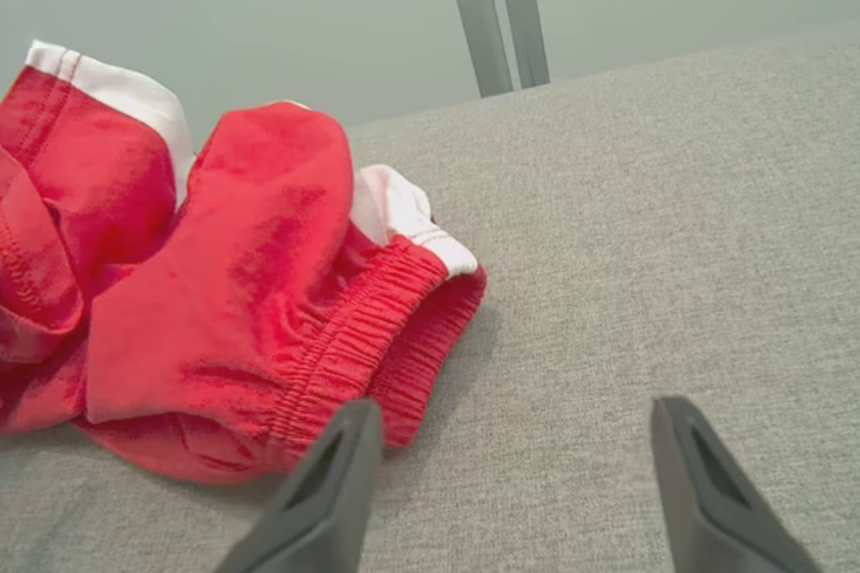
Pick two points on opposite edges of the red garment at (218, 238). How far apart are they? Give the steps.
Physical size ~ 12.2 cm
Edge pixels: (163, 473), (249, 111)
Apparent size = sqrt((249 - 163)**2 + (473 - 111)**2) = 372 px
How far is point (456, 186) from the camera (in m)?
0.324
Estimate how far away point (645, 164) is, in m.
0.303
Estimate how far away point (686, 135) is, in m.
0.315
